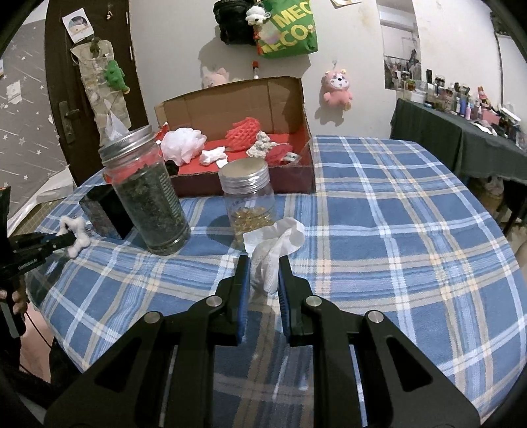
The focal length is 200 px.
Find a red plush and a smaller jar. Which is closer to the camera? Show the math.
Red plush: at (240, 137), depth ≈ 38.5 cm
Smaller jar: at (247, 191), depth ≈ 15.4 cm
Comparison: 15.4 < 38.5
Closer: smaller jar
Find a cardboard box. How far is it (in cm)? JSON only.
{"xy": [271, 100], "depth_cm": 41.3}
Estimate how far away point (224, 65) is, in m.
1.059
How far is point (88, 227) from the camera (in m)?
0.261
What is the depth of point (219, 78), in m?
1.061
